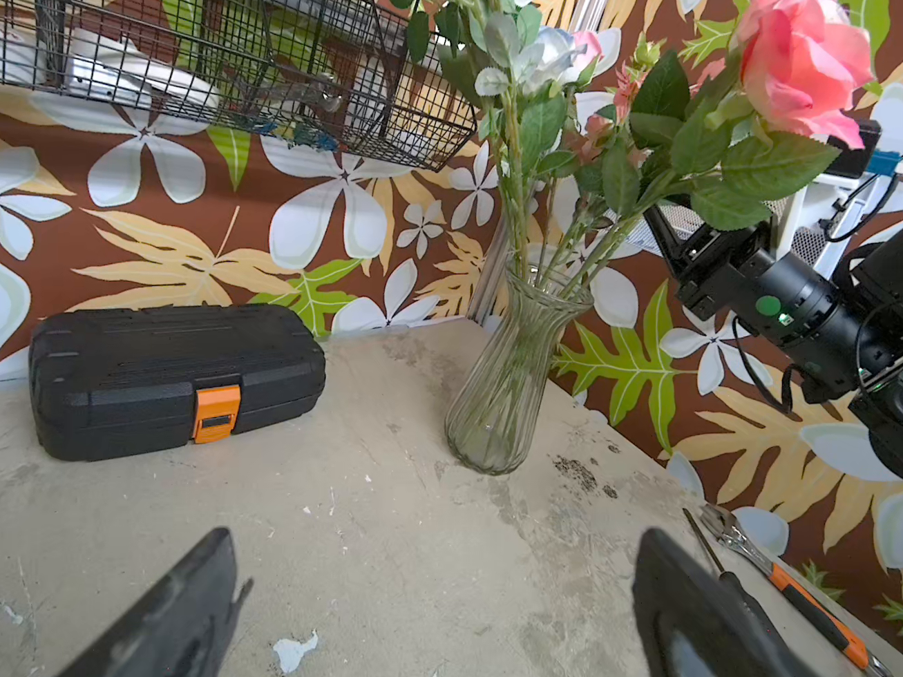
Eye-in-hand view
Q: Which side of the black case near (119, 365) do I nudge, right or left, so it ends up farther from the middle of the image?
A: right
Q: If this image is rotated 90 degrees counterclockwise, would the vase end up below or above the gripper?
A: above
